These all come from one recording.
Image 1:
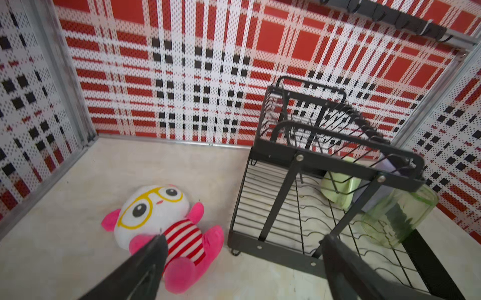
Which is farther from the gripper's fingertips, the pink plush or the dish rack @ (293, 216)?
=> dish rack
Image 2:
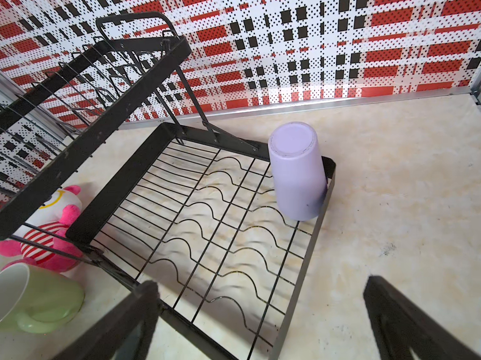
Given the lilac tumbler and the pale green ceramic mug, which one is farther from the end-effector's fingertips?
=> pale green ceramic mug
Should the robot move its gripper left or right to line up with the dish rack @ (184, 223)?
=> left
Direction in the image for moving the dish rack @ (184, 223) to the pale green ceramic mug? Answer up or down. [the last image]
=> down
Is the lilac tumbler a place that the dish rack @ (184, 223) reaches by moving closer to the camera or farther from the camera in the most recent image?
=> closer
